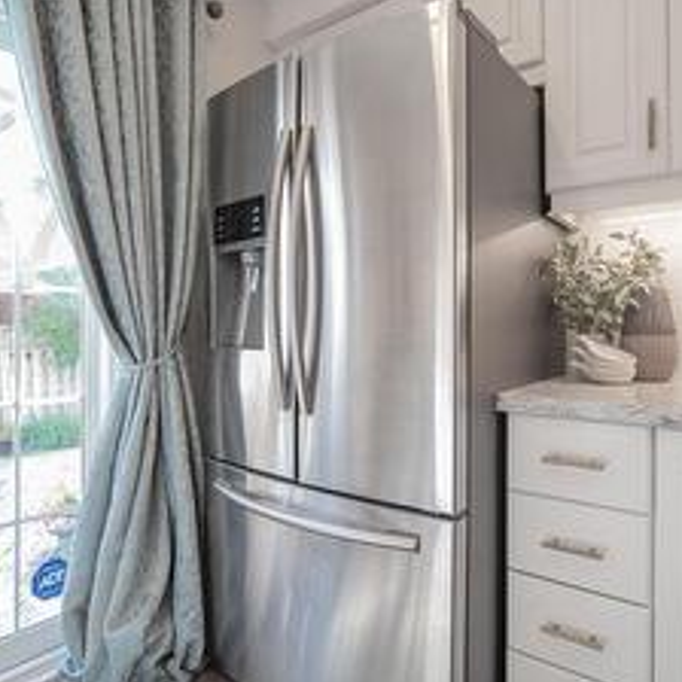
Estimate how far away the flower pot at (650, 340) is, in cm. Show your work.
Edges: (653, 289), (666, 383)
True span: about 28.0 cm
Apparent span = sqrt((666 - 653)^2 + (383 - 289)^2) = 95 px
Focal length: about 530 px
Depth = focal length * true span / apparent span = 530 * 28.0 / 95 = 156.2 cm
